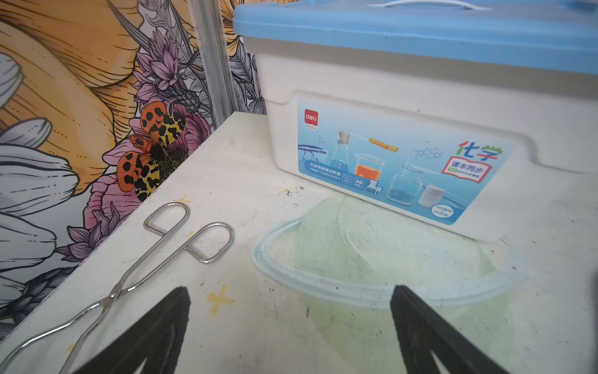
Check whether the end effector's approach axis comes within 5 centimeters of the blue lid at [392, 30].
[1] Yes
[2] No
2
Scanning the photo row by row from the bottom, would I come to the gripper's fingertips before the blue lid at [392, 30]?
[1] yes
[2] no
1
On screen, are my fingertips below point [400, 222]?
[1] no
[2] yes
2
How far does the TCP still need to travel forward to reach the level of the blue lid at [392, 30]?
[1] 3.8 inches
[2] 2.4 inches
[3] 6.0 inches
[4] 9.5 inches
1
